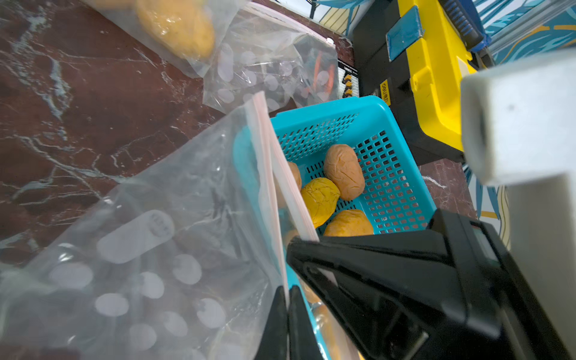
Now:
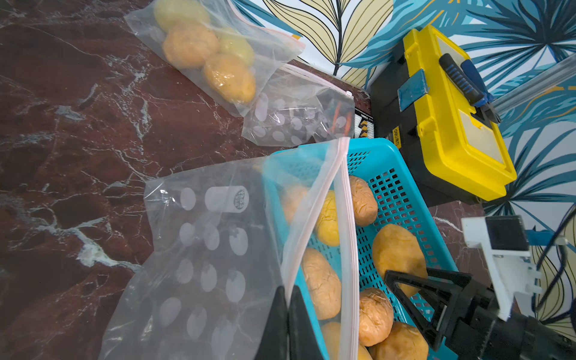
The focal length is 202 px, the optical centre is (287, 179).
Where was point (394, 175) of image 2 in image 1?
[385, 139]
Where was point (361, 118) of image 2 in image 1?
[344, 71]
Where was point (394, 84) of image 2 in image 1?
[382, 27]
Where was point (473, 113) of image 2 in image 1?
[470, 60]
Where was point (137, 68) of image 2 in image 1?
[31, 10]
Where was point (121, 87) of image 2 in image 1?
[9, 40]
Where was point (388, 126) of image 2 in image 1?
[374, 80]
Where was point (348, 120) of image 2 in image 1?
[331, 75]
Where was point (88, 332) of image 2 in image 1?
out of view
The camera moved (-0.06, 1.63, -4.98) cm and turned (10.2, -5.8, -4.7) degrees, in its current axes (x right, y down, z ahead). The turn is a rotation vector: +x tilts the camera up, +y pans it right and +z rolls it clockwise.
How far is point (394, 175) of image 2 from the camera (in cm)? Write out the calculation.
In image 1: (385, 139)
Lens distortion: small
Corrected for the turn = (385, 139) rotated by (-10.2, 5.8, 4.7) degrees = (411, 184)
Disparity in x = 411 - 394 = 17 px
Pixels from centre = 411 - 287 = 124 px
Depth = (focal length * move right - pixels from centre * move ahead) / disparity = (202 * (-0.06) - 124 * (-4.98)) / 17 = (-12.12 - (-617.52)) / 17 = 605.4 / 17 = 35.6 cm
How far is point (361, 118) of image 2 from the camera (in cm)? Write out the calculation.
In image 1: (344, 71)
Lens distortion: small, but non-square pixels can throw off triangulation
Depth by eye ≈ 49.9 cm
